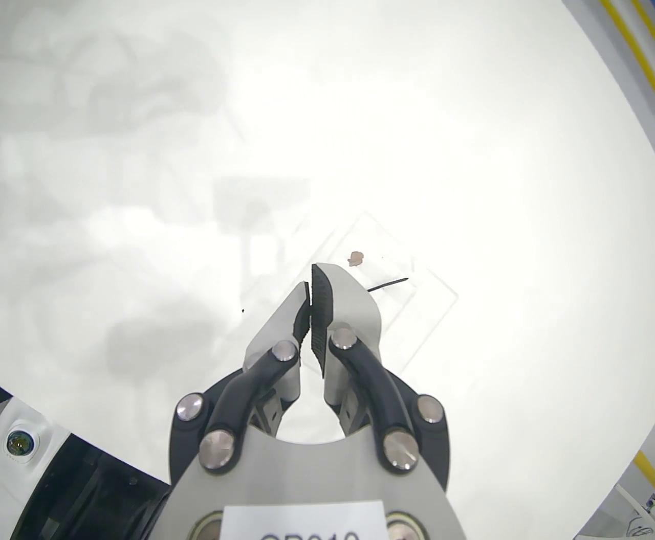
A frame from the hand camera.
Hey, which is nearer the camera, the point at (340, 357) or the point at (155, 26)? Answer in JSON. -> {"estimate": "point at (340, 357)"}
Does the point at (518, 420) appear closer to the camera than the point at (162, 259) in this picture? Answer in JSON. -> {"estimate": false}
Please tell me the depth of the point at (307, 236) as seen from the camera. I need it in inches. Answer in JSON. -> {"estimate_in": 7.9}
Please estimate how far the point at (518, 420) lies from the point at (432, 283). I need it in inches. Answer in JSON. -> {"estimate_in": 7.7}
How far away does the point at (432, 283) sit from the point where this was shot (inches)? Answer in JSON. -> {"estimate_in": 8.9}
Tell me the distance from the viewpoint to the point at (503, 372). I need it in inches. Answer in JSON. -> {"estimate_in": 9.8}
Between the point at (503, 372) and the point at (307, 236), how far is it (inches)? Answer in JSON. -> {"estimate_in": 9.7}
